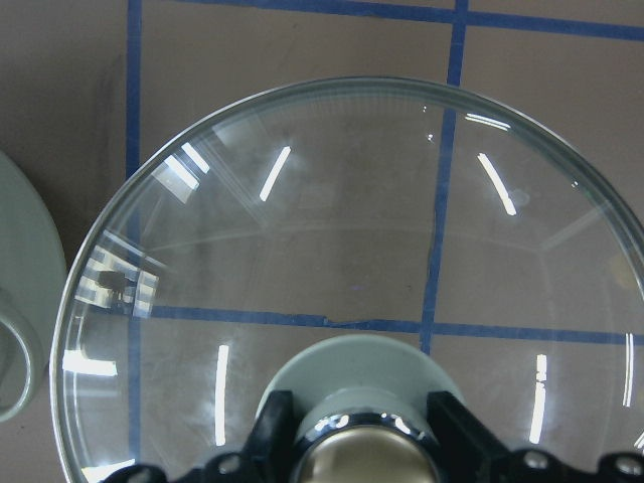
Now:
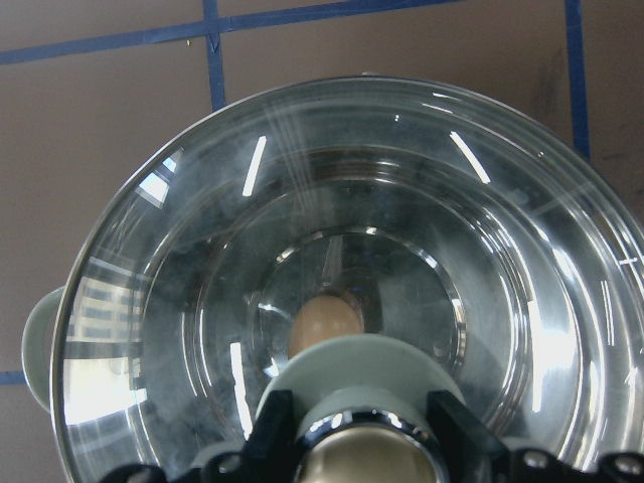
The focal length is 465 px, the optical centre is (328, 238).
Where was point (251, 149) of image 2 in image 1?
out of view
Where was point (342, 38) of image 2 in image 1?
out of view
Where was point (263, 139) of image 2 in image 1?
out of view
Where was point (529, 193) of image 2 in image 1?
out of view
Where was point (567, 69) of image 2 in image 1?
[125, 75]
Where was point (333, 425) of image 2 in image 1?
moved
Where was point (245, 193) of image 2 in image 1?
out of view
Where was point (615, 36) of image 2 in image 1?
[169, 52]
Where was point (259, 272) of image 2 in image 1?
out of view
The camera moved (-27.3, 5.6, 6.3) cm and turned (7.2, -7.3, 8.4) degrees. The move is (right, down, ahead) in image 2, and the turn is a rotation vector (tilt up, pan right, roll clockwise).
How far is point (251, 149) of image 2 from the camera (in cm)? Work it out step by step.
In image 1: out of view, so can't triangulate
Depth by eye ≈ 20.7 cm
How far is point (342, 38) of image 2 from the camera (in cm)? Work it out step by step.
In image 1: out of view, so can't triangulate
Depth by eye ≈ 31.7 cm
